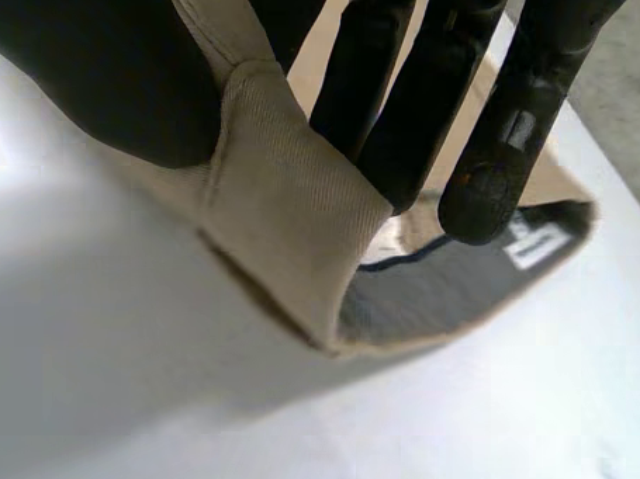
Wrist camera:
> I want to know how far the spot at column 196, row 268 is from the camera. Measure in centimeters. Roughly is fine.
20 cm.
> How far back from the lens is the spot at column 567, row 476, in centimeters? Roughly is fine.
28 cm.
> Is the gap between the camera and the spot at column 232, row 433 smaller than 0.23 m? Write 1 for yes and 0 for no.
1
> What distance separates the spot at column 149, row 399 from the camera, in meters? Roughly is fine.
0.17 m.
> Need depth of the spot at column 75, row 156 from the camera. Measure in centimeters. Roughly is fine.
19 cm.
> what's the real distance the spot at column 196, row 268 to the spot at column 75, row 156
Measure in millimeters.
57 mm.
